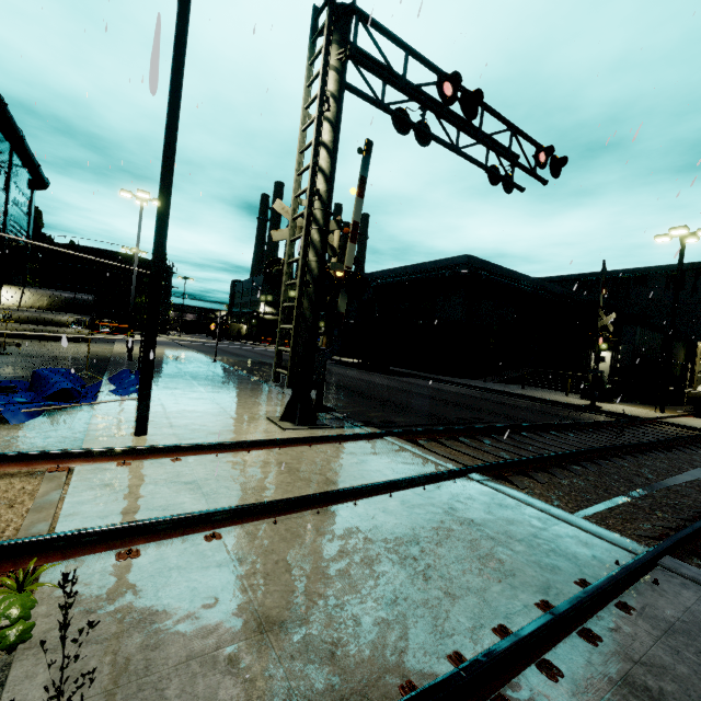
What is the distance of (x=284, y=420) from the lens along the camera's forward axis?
293 inches

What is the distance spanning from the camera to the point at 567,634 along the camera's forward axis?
2.46m

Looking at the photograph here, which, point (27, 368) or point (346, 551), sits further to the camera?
point (27, 368)

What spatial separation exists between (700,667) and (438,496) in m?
2.58

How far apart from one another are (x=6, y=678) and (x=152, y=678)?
83cm

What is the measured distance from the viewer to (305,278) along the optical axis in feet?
23.1

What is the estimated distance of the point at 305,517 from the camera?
3.69m

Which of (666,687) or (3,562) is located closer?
(666,687)

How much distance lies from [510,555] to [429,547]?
792 millimetres

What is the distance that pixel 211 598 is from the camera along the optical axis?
2.44m

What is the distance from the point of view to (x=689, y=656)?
2396mm

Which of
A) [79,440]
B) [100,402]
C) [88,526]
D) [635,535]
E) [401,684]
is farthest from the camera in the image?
[100,402]

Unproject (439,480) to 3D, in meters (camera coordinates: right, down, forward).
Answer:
(1.31, 1.90, 5.14)

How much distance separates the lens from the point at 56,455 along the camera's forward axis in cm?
427

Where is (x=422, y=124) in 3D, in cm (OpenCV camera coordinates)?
(192, -605, 938)

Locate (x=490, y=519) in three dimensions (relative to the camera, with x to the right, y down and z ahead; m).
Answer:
(1.64, 1.99, 4.11)

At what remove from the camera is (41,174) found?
1200 inches

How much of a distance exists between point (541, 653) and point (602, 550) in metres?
2.02

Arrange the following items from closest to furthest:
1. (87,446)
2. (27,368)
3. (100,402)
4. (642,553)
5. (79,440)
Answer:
(642,553)
(87,446)
(79,440)
(100,402)
(27,368)

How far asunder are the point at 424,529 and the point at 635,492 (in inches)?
209

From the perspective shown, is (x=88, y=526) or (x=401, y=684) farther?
(x=88, y=526)

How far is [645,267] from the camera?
4400 centimetres

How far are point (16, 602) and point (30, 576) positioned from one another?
0.41m
